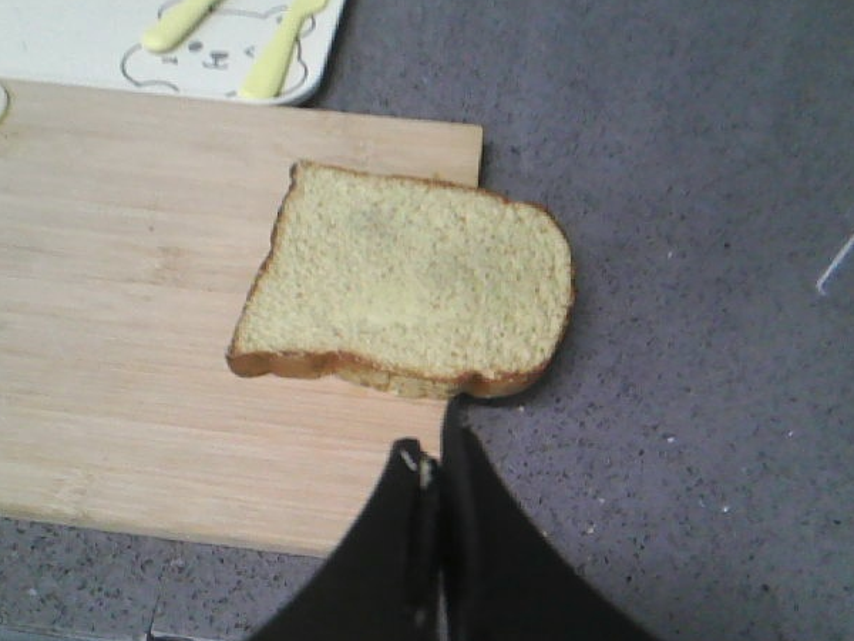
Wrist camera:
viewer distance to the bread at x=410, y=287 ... 315 millimetres
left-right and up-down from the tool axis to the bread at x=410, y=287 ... left: 10 millimetres, down: 35 millimetres
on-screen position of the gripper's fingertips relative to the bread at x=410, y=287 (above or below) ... below
